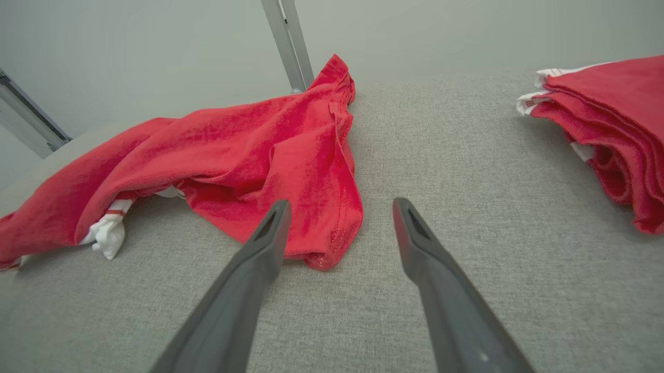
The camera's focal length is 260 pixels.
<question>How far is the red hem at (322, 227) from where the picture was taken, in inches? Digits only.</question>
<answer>6.9</answer>
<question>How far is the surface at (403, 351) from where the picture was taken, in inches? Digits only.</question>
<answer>5.3</answer>
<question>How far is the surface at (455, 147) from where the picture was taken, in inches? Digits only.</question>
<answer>9.0</answer>
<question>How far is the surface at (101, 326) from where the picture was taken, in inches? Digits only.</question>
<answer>7.3</answer>
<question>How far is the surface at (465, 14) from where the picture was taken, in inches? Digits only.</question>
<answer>22.0</answer>
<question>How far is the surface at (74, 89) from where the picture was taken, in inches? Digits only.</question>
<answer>33.7</answer>
